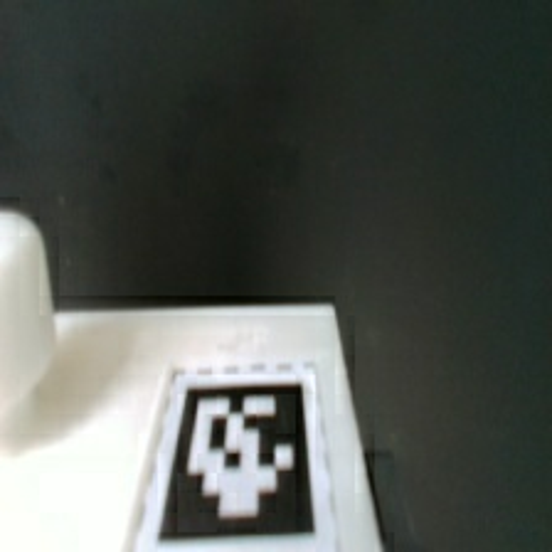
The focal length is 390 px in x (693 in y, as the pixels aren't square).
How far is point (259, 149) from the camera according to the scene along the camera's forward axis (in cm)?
13.2

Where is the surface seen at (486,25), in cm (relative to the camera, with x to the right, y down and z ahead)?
(6.7, -4.5, 12.6)

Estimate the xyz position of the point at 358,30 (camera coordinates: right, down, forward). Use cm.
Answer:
(2.5, -4.4, 12.5)

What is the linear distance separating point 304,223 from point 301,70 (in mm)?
29

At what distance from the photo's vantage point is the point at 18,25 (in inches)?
4.79

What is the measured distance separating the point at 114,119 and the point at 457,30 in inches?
4.44

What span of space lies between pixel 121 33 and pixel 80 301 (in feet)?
0.185

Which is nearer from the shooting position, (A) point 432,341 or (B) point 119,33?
(B) point 119,33

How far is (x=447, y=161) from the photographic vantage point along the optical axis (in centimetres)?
13.4

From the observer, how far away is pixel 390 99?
0.426ft

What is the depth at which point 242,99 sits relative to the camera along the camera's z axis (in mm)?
129

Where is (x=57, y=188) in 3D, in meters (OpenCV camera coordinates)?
(-0.076, -0.016, 0.133)

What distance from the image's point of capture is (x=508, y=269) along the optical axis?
14.3cm

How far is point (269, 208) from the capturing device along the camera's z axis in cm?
13.6

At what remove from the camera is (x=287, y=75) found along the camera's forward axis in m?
0.127

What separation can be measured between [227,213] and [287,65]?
3.5cm

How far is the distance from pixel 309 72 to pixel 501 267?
0.081 metres

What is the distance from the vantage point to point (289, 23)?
124mm

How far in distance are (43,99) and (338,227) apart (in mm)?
101
